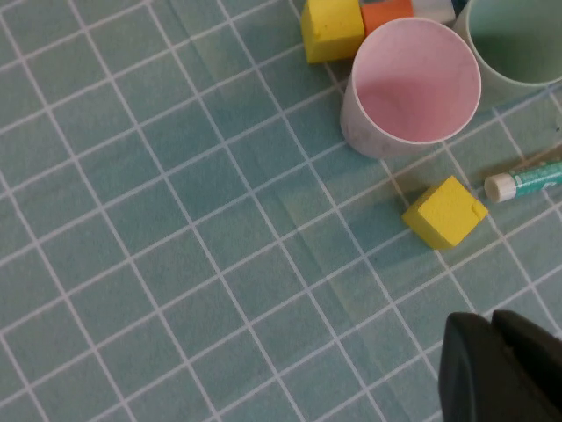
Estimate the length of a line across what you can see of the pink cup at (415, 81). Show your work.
Actual size ≈ 8.2 cm
Edge pixels: (395, 155), (433, 21)
Apparent size = √((433 - 395)² + (155 - 21)²) = 139 px
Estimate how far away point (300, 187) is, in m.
0.389
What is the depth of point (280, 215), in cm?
38.4
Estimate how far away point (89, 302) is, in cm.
36.4
